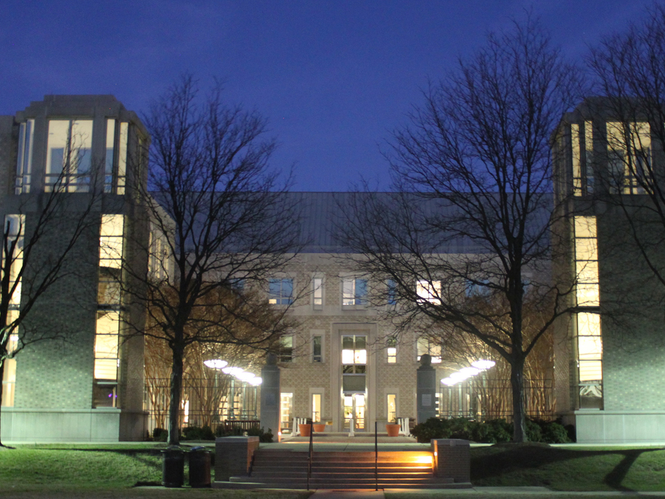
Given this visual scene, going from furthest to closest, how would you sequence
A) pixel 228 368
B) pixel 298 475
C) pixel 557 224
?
pixel 228 368, pixel 557 224, pixel 298 475

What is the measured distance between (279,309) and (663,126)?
85.5ft

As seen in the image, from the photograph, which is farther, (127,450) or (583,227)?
(583,227)

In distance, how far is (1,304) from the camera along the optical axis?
2856 centimetres

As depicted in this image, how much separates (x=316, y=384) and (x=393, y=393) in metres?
4.72

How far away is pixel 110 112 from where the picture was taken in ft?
107

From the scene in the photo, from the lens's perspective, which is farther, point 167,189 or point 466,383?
point 466,383

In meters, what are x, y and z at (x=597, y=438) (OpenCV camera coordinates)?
(9.50, 6.75, 30.60)

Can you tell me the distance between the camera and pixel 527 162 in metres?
26.2

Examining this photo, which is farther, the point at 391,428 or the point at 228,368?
the point at 228,368

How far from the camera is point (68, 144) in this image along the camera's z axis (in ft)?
96.1

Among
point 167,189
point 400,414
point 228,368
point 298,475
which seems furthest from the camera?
point 400,414

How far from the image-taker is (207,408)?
40.4 m

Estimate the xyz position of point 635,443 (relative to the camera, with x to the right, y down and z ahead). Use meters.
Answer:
(10.70, 6.86, 30.14)

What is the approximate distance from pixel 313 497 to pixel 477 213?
1186 cm

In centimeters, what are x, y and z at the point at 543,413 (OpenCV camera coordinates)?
(857, 665, 3475)

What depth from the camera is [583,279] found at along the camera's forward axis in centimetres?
3245

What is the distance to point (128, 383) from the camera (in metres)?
32.5

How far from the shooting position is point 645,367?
31018 millimetres

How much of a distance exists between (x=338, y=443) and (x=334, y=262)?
24.6 m

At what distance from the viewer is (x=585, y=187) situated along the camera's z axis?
89.2ft

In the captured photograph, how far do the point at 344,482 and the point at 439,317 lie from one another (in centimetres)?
609

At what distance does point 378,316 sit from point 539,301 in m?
24.2
